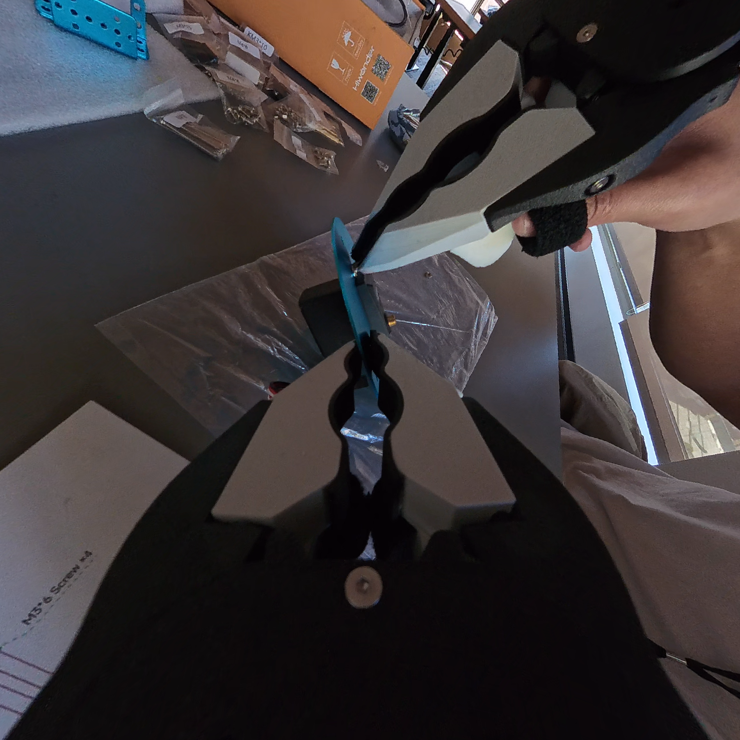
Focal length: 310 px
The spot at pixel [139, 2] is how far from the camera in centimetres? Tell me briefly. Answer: I'd say 22.0 cm.
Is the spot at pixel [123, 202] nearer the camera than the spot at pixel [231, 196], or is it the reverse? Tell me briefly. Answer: The spot at pixel [123, 202], by the look of it.
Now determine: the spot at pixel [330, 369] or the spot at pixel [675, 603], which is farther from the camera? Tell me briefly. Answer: the spot at pixel [675, 603]
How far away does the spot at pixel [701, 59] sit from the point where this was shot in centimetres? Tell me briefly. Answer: It's about 9.1 cm away.
